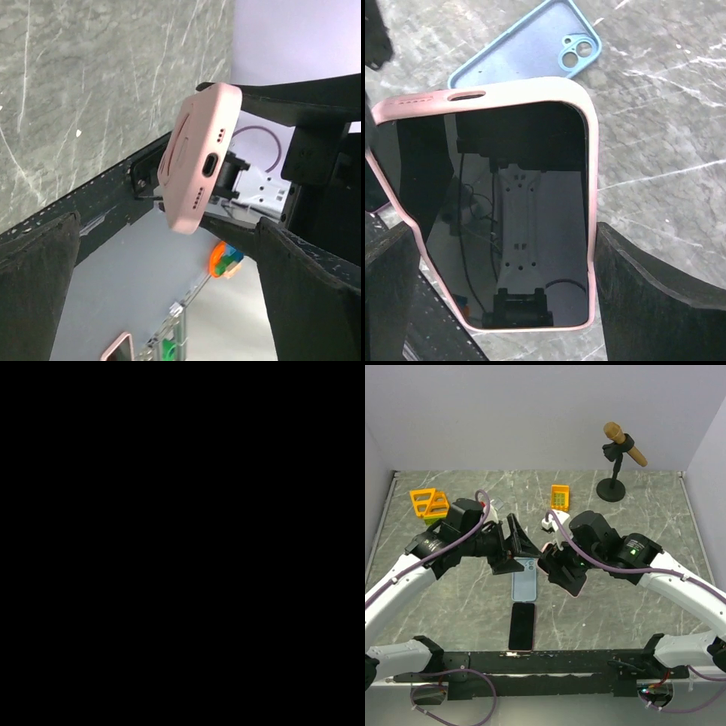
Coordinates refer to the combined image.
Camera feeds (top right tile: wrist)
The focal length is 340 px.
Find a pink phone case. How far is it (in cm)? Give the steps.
Pixel: (581, 195)
Edge pixels: (394, 208), (596, 202)
Size in the image = √((596 − 394)² + (208 − 202)²) = 202 px
Actual size ≈ 7.1 cm
Distance from the camera = focal length × actual size ÷ size in the image = 340 × 7.1 ÷ 202 = 12.0 cm
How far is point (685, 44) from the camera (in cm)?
34.1
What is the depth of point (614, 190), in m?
0.358
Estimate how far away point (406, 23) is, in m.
0.352
